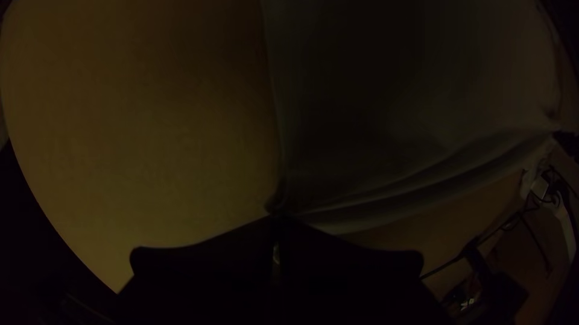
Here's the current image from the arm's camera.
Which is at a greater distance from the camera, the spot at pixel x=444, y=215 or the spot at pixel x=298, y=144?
The spot at pixel x=444, y=215.
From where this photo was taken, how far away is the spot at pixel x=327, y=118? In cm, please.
9 cm.
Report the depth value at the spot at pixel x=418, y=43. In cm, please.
7 cm.
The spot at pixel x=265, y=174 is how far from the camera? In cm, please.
12 cm.
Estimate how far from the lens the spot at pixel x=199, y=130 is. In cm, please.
10 cm.
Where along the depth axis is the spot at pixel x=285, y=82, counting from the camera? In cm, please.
9 cm.
